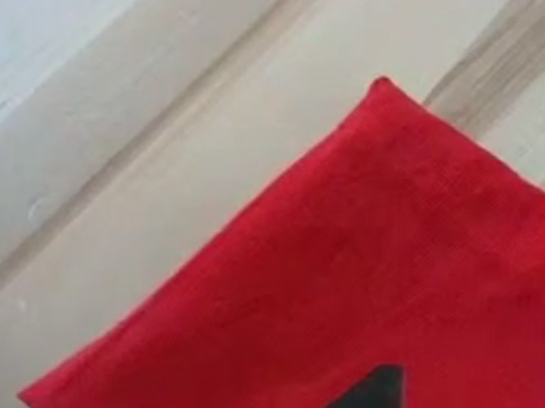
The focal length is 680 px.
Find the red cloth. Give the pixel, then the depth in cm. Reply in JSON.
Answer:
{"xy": [453, 354], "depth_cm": 18.0}

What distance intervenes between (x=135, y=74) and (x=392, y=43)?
82mm

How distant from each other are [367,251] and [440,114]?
0.059 meters

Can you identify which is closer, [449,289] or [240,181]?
[449,289]

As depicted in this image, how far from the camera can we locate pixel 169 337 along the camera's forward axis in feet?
0.575

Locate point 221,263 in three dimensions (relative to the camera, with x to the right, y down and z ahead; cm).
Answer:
(-1.2, 1.6, 18.2)

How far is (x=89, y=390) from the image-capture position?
169 millimetres

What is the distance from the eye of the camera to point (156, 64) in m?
0.233

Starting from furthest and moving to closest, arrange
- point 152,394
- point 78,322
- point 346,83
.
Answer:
point 346,83 > point 78,322 > point 152,394

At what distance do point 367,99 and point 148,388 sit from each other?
0.329 feet

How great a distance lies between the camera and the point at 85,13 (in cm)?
24.1

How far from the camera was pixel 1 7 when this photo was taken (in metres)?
0.243

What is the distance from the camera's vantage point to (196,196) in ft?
0.704

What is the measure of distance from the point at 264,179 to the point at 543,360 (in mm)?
99

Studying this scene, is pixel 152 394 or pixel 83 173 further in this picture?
pixel 83 173

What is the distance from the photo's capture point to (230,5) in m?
0.240

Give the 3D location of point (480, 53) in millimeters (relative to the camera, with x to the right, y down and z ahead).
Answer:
(70, -51, 227)

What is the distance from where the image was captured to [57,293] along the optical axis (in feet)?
0.678
